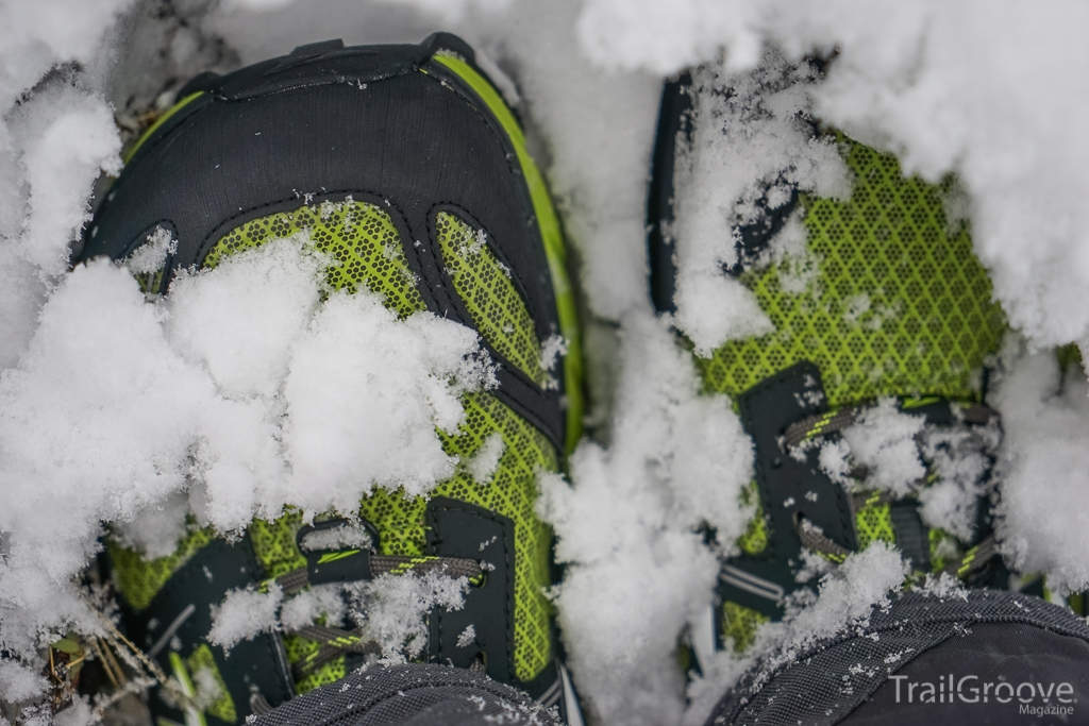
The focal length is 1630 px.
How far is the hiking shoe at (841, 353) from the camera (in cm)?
33.9
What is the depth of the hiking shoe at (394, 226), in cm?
32.5
